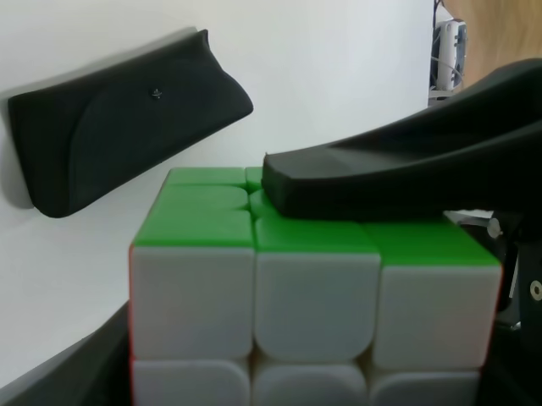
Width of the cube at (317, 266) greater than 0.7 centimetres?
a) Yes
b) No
a) Yes
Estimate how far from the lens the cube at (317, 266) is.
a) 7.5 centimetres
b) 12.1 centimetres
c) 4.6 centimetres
a) 7.5 centimetres
